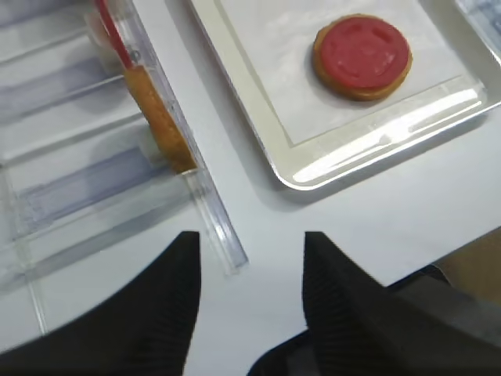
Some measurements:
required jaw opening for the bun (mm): 96
